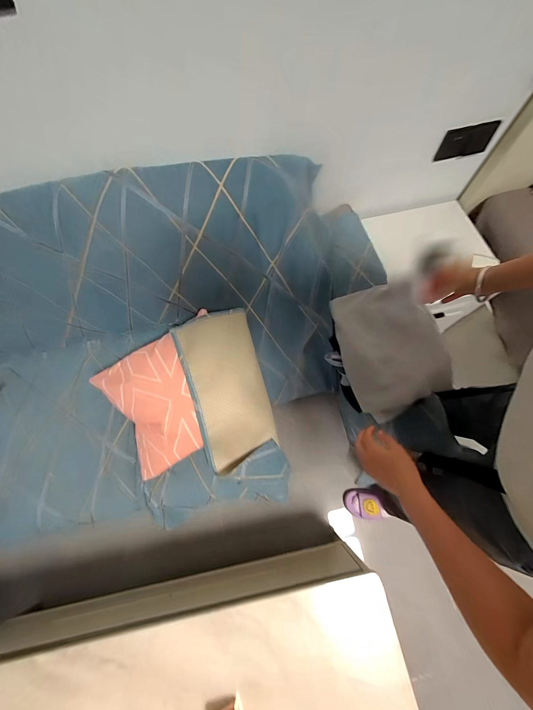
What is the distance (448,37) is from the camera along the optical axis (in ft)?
1.982

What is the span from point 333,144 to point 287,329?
1.811 feet

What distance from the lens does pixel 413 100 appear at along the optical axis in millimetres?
728

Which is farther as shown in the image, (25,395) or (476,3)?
(25,395)

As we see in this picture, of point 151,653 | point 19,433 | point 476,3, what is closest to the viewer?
point 476,3

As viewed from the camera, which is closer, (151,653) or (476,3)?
(476,3)

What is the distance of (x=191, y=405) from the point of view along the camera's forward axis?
74.6 centimetres

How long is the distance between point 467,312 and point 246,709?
146.3 cm

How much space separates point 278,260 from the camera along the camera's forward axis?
87.1 centimetres

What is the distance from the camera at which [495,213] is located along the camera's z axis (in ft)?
3.496

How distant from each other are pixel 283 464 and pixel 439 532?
1.633 ft

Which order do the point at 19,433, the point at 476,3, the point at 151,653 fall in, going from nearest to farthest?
the point at 476,3 → the point at 151,653 → the point at 19,433

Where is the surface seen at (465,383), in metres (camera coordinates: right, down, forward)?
(0.882, 0.126, 1.208)

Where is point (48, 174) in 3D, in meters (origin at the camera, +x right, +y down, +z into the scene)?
(-0.560, -0.465, 0.700)

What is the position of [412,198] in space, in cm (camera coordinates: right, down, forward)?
(56.2, -60.4, 105.1)

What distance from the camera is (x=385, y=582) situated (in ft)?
3.394

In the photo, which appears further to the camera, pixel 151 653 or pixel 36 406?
pixel 36 406

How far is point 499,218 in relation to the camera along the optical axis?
1059 mm

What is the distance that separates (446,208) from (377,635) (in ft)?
4.716

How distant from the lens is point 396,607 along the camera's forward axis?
3.239ft

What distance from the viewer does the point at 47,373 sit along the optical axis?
904 millimetres

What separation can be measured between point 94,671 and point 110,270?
102.6 centimetres

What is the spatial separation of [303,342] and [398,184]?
2.196 ft
